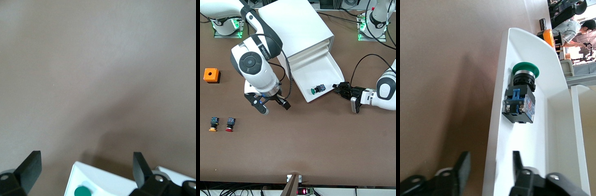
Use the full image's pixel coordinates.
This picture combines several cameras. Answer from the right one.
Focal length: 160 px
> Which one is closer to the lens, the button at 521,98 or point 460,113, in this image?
The button at 521,98
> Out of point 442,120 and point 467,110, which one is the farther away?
Point 467,110
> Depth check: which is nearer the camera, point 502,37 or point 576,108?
Point 502,37
